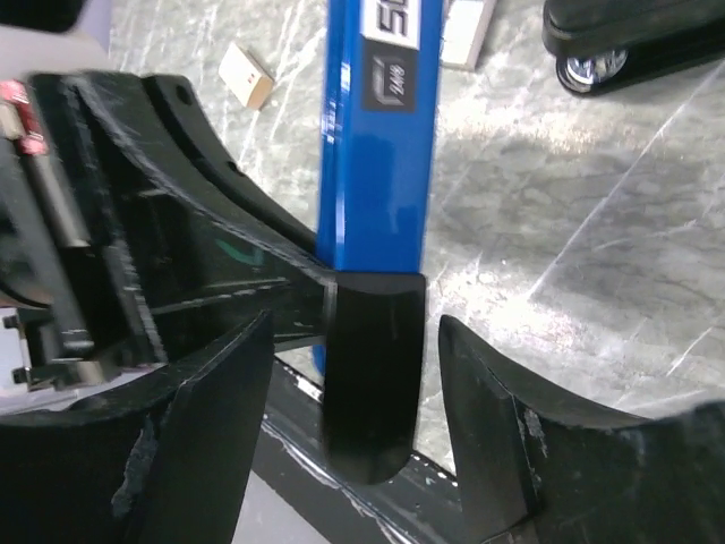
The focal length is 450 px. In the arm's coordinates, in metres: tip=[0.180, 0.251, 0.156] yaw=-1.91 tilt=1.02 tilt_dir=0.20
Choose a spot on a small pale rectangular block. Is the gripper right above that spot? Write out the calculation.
Small pale rectangular block: pixel (242, 74)
Spot straight below the gripper: (527, 290)
Gap right in the picture ≈ -0.243 m
Gap up in the picture ≈ 0.175 m
Picture right, in the arm's axes = (cos(yaw), sin(yaw)) = (cos(-1.91), sin(-1.91)) = (-0.333, -0.943)
Picture up, in the arm's axes = (-sin(yaw), cos(yaw)) = (0.943, -0.333)
Move = gap right · picture right + gap up · picture up = -0.243 · (-0.333, -0.943) + 0.175 · (0.943, -0.333) = (0.246, 0.171) m
Goal = tip + move = (0.180, 0.251) + (0.246, 0.171) = (0.426, 0.422) m
Distance to move = √(0.246² + 0.171²) = 0.300 m
Lined up (within 0.02 m)? 0.300 ≥ 0.02, so no
